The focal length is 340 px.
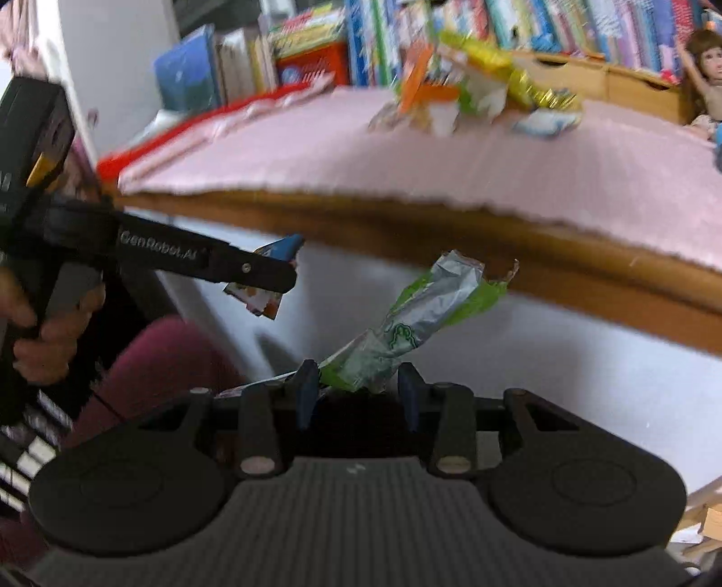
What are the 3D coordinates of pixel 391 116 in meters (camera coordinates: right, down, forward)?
(0.038, -0.196, 0.344)

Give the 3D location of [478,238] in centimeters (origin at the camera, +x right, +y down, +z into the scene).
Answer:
(7.0, -3.0, 18.7)

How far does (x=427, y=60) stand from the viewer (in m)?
0.267

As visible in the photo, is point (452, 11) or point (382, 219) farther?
point (452, 11)

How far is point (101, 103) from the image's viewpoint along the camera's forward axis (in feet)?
1.741

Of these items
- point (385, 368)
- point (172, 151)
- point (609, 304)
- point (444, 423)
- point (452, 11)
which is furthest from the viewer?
point (452, 11)

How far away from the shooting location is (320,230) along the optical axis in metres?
0.278

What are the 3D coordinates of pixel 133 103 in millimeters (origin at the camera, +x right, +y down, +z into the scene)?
(-557, -462, 598)

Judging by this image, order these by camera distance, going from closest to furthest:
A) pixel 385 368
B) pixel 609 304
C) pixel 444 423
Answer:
pixel 444 423, pixel 385 368, pixel 609 304

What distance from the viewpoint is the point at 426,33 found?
23.82 inches

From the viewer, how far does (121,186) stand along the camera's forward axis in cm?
41.8

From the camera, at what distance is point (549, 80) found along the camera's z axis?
1.663 ft

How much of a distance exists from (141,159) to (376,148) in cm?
42.6

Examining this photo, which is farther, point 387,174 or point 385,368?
point 387,174

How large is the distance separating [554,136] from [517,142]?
54mm

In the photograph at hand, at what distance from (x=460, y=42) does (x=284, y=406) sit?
0.392 meters

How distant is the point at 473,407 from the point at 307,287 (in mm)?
322

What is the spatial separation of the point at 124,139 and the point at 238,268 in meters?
0.780

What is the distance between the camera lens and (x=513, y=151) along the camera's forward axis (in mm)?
239

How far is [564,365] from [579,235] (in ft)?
0.485

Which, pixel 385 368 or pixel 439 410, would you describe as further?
pixel 385 368

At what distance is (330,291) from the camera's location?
0.366 metres

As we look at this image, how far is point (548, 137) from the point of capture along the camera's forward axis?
263 millimetres
